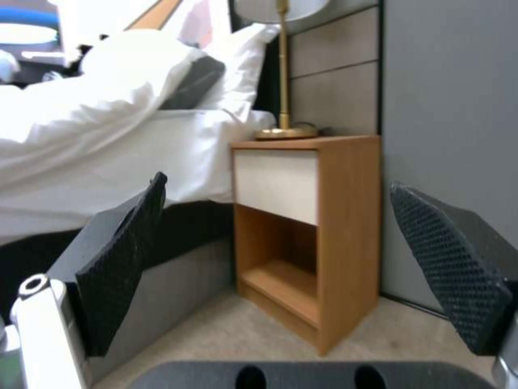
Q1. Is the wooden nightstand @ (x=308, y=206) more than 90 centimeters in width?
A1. No.

